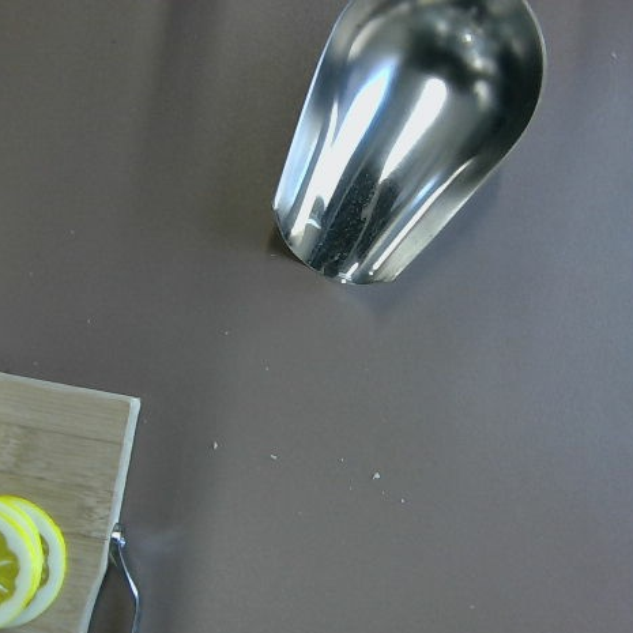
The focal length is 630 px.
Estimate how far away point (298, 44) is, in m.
0.317
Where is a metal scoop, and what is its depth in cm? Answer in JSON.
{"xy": [426, 87], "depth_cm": 29.6}
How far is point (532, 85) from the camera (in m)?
0.282
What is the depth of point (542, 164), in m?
0.320
